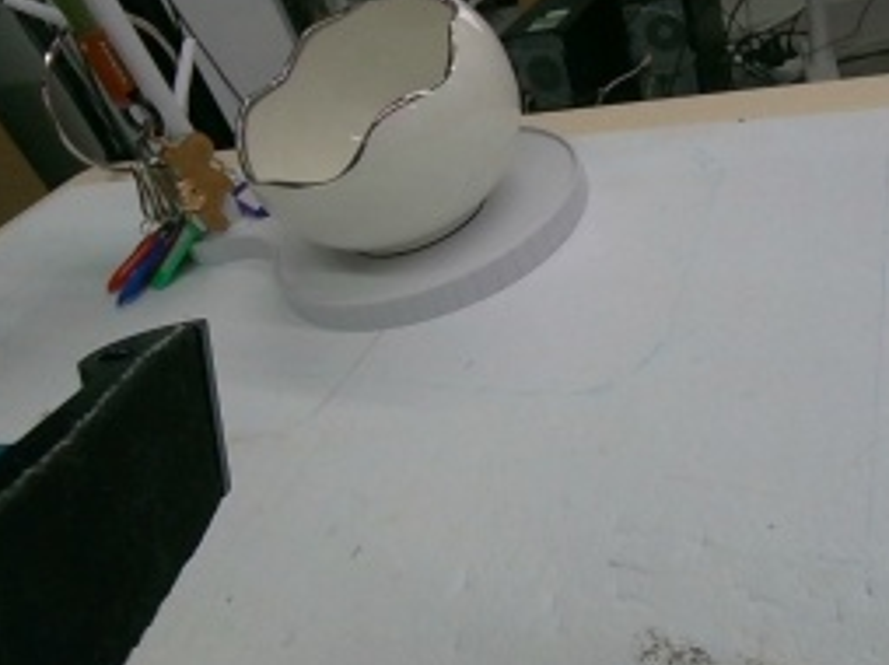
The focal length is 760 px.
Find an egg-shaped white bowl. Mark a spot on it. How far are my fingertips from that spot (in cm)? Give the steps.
Where the fingertips would meet: pixel (560, 361), depth ≈ 11.2 cm
Egg-shaped white bowl: pixel (379, 131), depth ≈ 29.9 cm
Forward = object depth - fingertip depth = 29.9 - 11.2 = 18.7 cm
Right of the fingertips ≈ -5.6 cm
Down from the fingertips ≈ -8.0 cm
Distance = √(forward² + right² + down²) = √(18.7² + (-5.6)² + (-8.0)²) = 21.1 cm
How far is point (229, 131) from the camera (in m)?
1.509
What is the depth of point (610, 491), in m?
0.233
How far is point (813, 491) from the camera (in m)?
0.212
